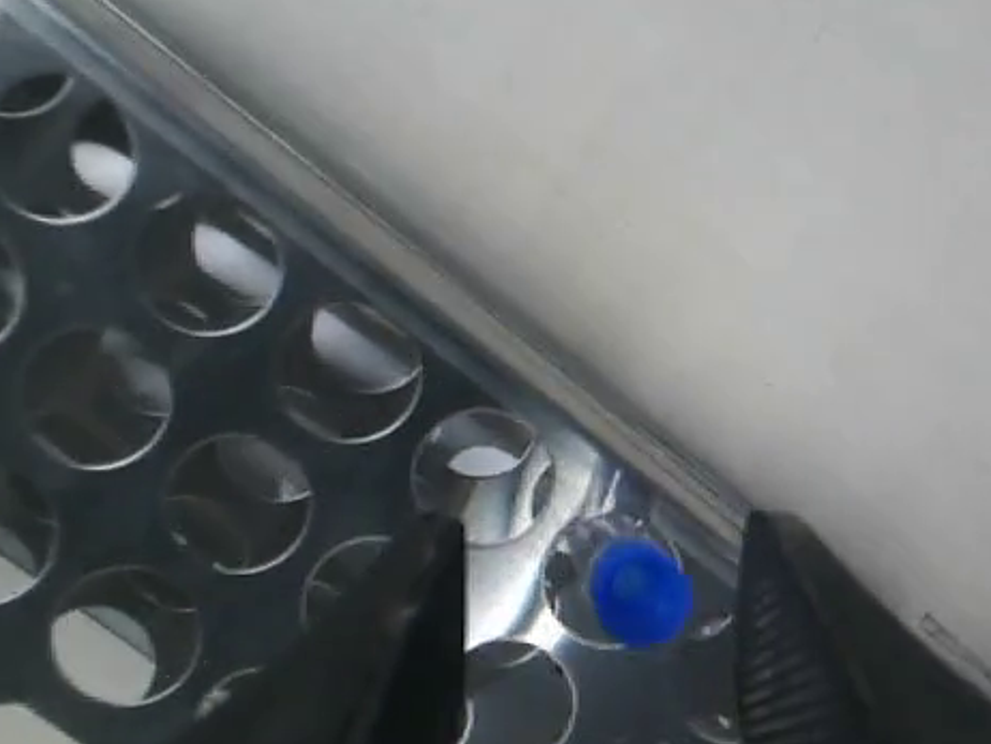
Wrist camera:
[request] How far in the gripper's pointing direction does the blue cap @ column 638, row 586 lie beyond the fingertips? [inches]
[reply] 0.4 in.
